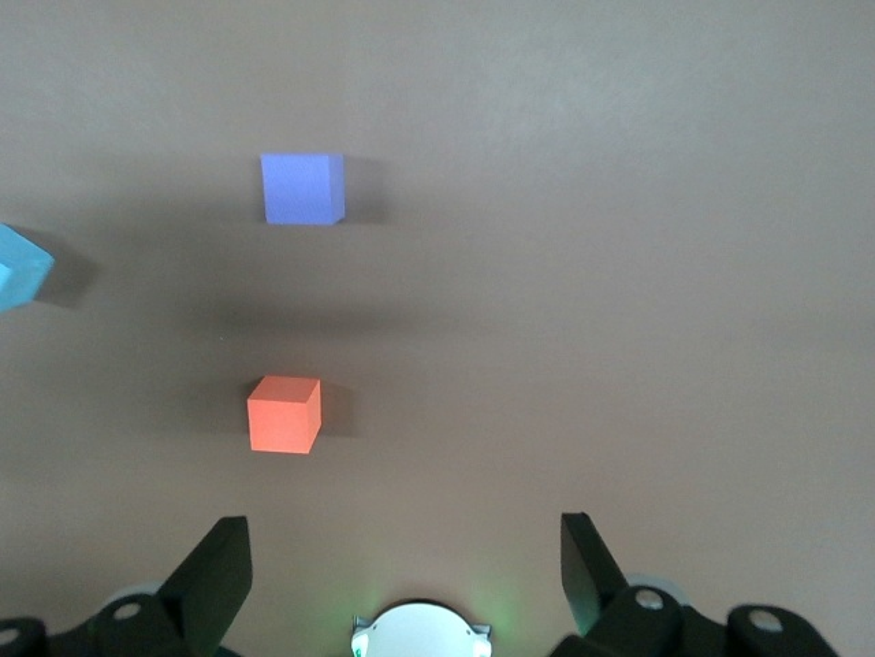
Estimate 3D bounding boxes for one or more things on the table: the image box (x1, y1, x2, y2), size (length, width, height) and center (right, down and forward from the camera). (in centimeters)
- blue cube: [261, 153, 345, 224], [6.6, 6.0, 6.1], [-12.0, -13.2, 49.7] cm
- orange cube: [247, 375, 321, 454], [6.7, 6.3, 6.2], [-16.0, 8.8, 57.6] cm

